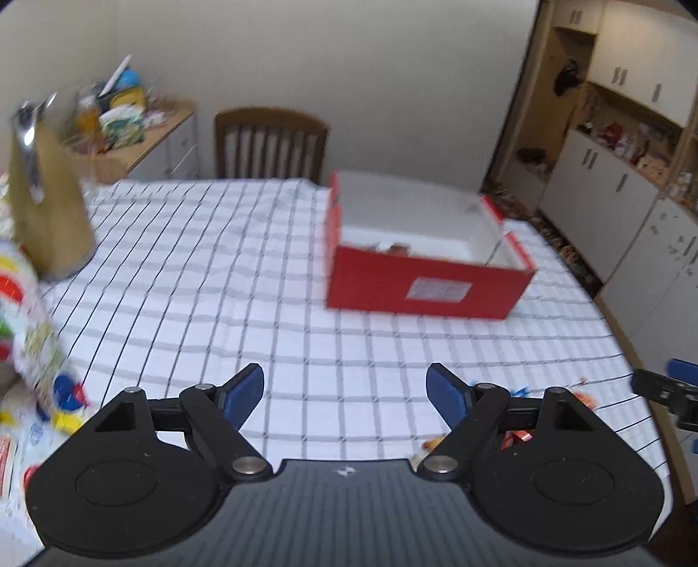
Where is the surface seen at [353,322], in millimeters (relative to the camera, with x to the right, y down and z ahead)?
(11, 40, 410)

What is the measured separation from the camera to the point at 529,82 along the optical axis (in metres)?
2.157

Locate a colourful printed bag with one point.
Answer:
(30, 332)

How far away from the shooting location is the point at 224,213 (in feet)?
1.769

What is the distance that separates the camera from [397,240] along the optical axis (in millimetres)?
558

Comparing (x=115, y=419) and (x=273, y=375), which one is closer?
(x=115, y=419)

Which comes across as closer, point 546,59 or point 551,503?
point 551,503

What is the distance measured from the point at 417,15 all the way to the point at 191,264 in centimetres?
113.1

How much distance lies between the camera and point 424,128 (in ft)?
3.832

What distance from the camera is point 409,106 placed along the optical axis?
3.607 feet

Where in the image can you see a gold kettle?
[43, 209]

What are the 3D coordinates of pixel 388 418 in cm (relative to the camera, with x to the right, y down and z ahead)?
(4.6, 13.3, 32.0)

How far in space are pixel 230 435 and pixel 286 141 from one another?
1.227m

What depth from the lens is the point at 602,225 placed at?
1.675 metres

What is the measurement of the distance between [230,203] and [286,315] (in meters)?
0.287

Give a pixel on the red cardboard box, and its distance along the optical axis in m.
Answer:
(422, 288), 0.392 m

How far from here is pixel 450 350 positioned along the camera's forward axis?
40.1 cm

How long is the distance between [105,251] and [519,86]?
3.300m

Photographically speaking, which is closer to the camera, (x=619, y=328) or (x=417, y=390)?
(x=417, y=390)

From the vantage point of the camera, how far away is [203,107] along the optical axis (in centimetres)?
99.7

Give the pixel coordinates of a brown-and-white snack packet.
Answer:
(395, 249)
